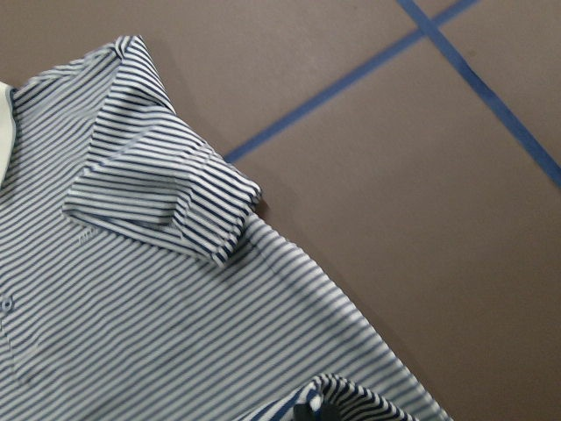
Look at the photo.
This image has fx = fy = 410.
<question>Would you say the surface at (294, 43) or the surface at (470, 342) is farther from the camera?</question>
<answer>surface at (294, 43)</answer>
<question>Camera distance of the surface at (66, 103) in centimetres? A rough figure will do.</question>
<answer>37</answer>
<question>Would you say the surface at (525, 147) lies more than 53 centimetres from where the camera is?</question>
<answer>no</answer>
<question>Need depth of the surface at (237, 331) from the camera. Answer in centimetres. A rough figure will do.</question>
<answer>28</answer>
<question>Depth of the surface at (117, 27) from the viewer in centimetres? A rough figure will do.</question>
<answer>39</answer>
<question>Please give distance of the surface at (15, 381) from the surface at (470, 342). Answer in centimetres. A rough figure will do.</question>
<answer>34</answer>
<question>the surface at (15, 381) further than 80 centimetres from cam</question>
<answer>no</answer>
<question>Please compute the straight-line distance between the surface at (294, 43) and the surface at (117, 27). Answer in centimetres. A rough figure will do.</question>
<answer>18</answer>
